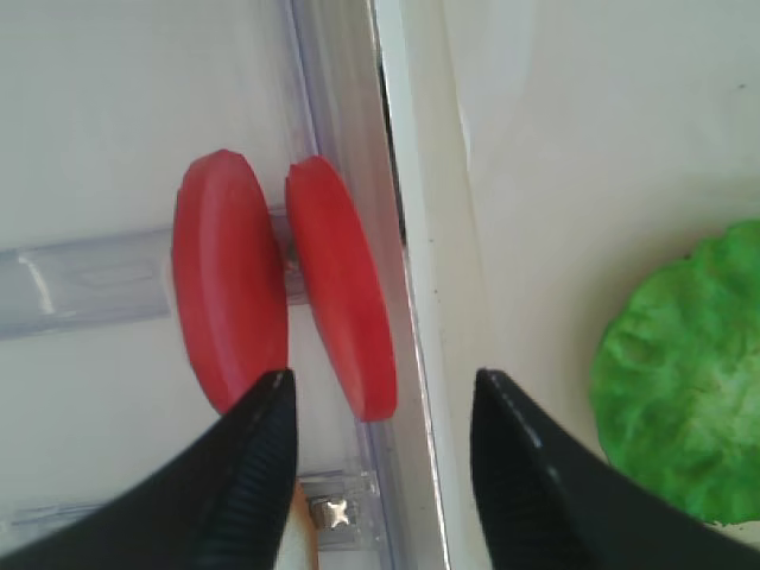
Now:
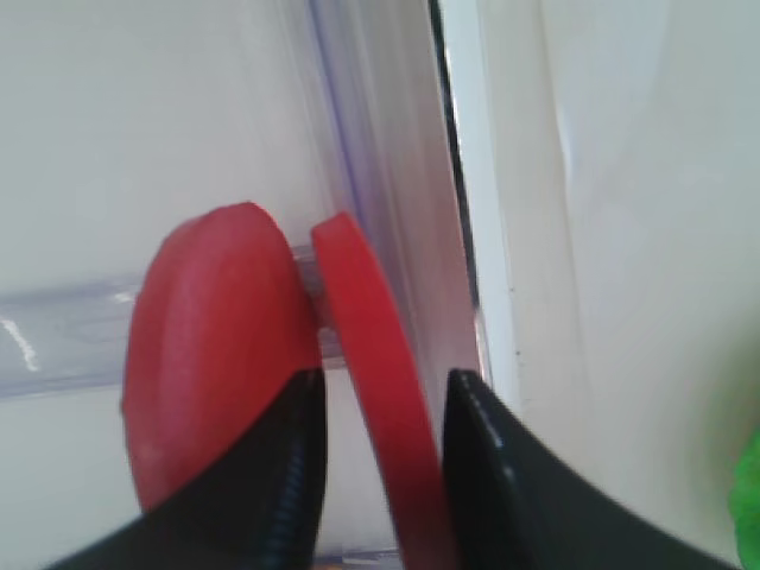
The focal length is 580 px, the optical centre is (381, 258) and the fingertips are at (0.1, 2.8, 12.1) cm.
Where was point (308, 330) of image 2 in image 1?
[277, 272]
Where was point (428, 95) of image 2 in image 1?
[370, 91]
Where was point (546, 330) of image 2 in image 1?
[456, 271]
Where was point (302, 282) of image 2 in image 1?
[272, 231]
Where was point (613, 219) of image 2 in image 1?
[500, 186]
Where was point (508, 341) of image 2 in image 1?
[428, 280]
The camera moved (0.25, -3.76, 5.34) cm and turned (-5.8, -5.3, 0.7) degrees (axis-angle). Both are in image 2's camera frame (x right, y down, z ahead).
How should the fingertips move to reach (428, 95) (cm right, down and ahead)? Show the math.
Match in image 1: (370, 91)
Lens distortion: small
Corrected for the turn = (370, 91) rotated by (5.8, 5.3, -0.7) degrees = (422, 25)
Parallax in y = 25 - 95 = -70 px
Pixels from centre = 25 - 258 = -233 px
Depth = (focal length * move down - pixels from centre * move ahead) / parallax = (580 * (-3.76) - (-233) * 5.34) / (-70) = (-2180.8 - (-1244.22)) / (-70) = -936.58 / (-70) = 13.4 cm
Right of the camera = (x - centre x) * depth / focal length = (428 - 381) * 13.4 / 580 = 1.1 cm
Down from the camera = (y - centre y) * depth / focal length = (95 - 258) * 13.4 / 580 = -3.8 cm
From the fingertips = (right, down, depth) - fingertips = (1.1, -3.8, 13.4) - (0.1, 2.8, 12.1) = (1.0, -6.6, 1.3) cm
Between the fingers? no
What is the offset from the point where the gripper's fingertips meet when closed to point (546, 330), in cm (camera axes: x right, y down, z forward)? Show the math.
Match in image 1: (456, 271)
Lens distortion: small
Corrected for the turn = (456, 271) rotated by (5.8, 5.3, -0.7) degrees = (512, 211)
Parallax in y = 211 - 330 = -119 px
Pixels from centre = 211 - 258 = -47 px
Depth = (focal length * move down - pixels from centre * move ahead) / parallax = (580 * (-3.76) - (-47) * 5.34) / (-119) = (-2180.8 - (-250.98)) / (-119) = -1929.82 / (-119) = 16.2 cm
Right of the camera = (x - centre x) * depth / focal length = (546 - 381) * 16.2 / 580 = 4.6 cm
Down from the camera = (y - centre y) * depth / focal length = (330 - 258) * 16.2 / 580 = 2.0 cm
From the fingertips = (right, down, depth) - fingertips = (4.6, 2.0, 16.2) - (0.1, 2.8, 12.1) = (4.5, -0.8, 4.1) cm
Between the fingers? no
